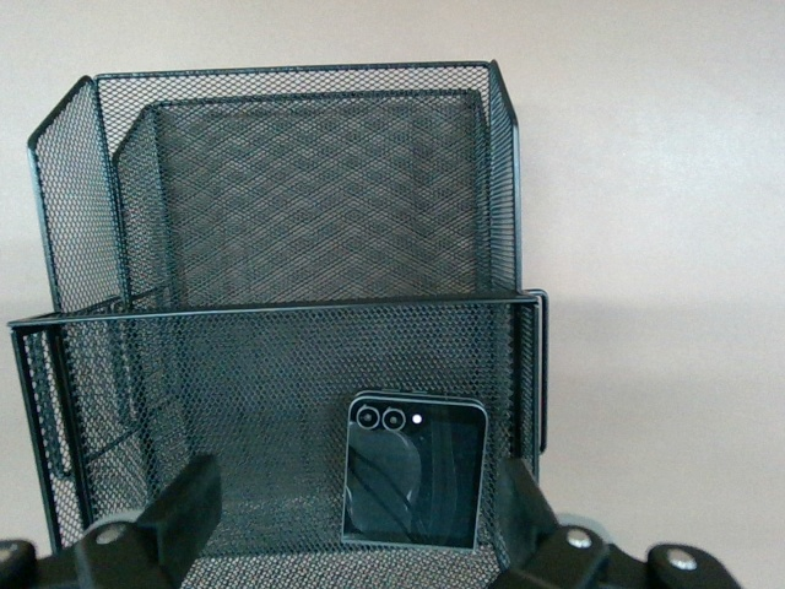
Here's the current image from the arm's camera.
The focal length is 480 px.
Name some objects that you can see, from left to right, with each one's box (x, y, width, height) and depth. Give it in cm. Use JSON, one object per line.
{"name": "black wire mesh basket", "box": [11, 63, 536, 525], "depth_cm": 36.5}
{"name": "black folded smartphone", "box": [342, 391, 146, 159], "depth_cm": 24.5}

